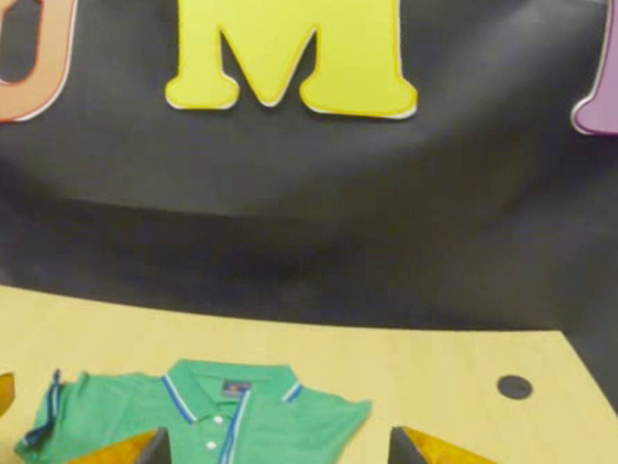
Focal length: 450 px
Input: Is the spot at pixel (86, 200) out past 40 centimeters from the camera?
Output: yep
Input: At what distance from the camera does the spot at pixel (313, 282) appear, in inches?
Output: approximately 27 inches
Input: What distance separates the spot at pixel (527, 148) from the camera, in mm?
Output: approximately 531 millimeters
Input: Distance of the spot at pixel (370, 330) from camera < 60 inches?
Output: yep
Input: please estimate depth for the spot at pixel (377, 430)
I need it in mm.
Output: approximately 461 millimeters
